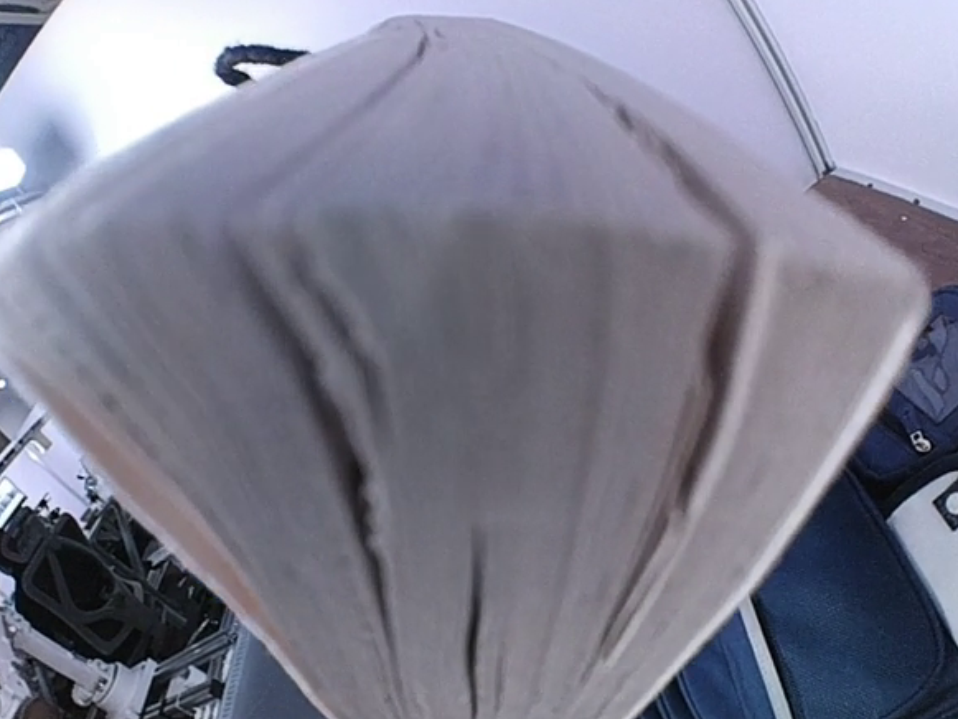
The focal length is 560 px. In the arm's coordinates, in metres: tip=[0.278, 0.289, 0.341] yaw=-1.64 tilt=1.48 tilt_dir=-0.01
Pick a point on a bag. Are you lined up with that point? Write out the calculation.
Bag: at (866, 642)
Spot straight below the gripper: below the picture
Error right in the picture ≈ 0.087 m
Error up in the picture ≈ 0.078 m
Picture right, in the arm's axes = (cos(yaw), sin(yaw)) = (cos(-1.64), sin(-1.64)) = (-0.069, -0.998)
Picture up, in the arm's axes = (-sin(yaw), cos(yaw)) = (0.998, -0.069)
Move = error right × picture right + error up × picture up = 0.087 × (-0.069, -0.998) + 0.078 × (0.998, -0.069) = (0.072, -0.092) m
New position = tip + move = (0.278, 0.289) + (0.072, -0.092) = (0.350, 0.197) m
Distance to move = √(0.072² + (-0.092)²) = 0.117 m
Lined up (within 0.02 m)? 0.117 ≥ 0.02, so no
